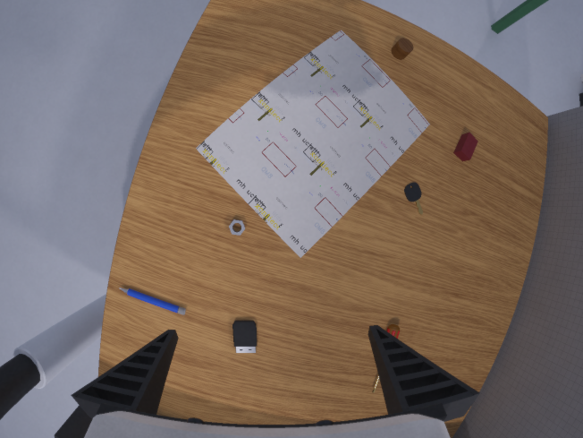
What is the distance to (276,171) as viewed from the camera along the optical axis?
392 millimetres

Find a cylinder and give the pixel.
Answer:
(401,48)

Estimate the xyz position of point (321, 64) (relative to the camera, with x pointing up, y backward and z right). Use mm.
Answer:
(233, -394, 46)

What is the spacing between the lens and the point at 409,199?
0.415 metres

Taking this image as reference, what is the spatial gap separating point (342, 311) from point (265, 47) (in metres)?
0.411

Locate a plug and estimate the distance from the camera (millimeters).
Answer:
(244, 336), 387 millimeters

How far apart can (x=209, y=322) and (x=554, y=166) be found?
0.742 metres

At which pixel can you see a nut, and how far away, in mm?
(232, 227), 378 mm

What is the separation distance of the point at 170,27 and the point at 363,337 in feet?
4.297

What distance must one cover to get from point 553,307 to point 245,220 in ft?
1.913

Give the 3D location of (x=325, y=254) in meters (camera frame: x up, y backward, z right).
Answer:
(-0.050, -0.405, 0.048)

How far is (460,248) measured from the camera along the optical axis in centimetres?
43.3

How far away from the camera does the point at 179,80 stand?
0.370 metres

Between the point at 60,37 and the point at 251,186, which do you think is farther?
the point at 60,37

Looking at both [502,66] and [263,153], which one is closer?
[263,153]

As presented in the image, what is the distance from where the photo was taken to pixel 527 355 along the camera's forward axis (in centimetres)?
39.4

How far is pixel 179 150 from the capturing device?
0.375m

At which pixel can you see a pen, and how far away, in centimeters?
(154, 301), 36.9 centimeters

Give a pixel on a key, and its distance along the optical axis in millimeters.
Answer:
(414,194), 416 millimeters

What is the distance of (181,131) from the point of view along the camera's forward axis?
1.228 ft

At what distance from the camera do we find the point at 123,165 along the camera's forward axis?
38.86 inches

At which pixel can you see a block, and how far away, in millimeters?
(466,147), 405 millimeters
